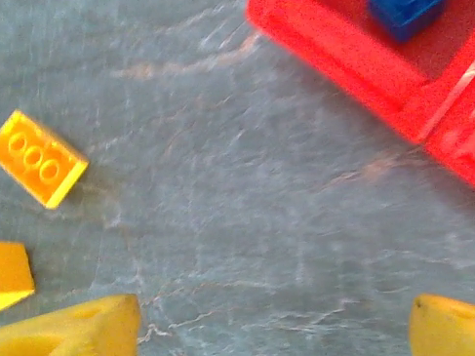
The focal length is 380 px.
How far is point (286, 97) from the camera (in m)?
0.228
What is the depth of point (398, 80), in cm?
17.2
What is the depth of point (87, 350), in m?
0.068
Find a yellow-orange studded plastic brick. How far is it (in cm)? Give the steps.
Pixel: (30, 153)
Endpoints: (17, 182), (53, 134)
Size in the image = √((53 - 17)² + (182 - 134)²) = 60 px
True size ≈ 3.5 cm
Distance = focal length × true size / size in the image = 380 × 3.5 / 60 = 22.2 cm
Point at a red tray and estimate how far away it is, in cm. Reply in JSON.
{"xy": [433, 85], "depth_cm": 16.0}
